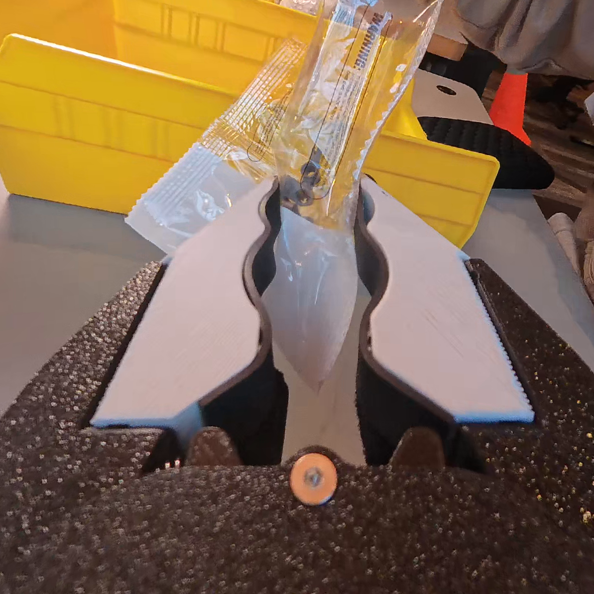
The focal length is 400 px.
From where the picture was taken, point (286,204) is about 12 cm away.
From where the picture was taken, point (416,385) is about 7 cm away.
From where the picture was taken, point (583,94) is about 323 cm away.
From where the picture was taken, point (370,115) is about 12 cm away.
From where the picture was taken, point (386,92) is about 12 cm away.
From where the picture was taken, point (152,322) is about 8 cm away.
